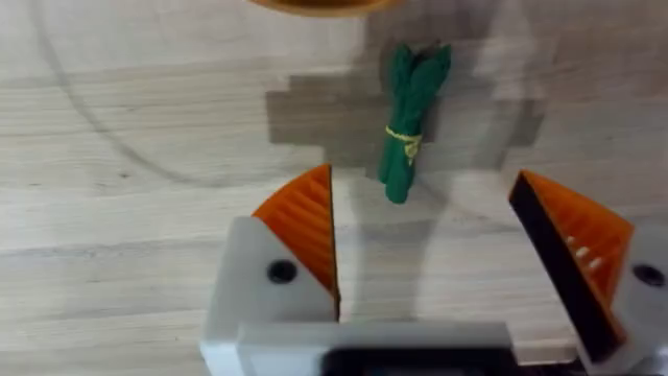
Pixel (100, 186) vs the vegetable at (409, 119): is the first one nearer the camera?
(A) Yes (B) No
(B) No
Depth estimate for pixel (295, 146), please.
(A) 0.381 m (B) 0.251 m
(B) 0.251 m
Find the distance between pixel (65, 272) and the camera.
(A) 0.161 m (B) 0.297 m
(B) 0.297 m
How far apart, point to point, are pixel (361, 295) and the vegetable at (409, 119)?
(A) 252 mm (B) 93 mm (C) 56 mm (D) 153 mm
(D) 153 mm
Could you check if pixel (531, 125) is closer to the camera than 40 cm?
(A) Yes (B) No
(A) Yes
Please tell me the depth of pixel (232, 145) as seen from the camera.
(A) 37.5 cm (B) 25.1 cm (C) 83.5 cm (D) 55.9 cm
(B) 25.1 cm
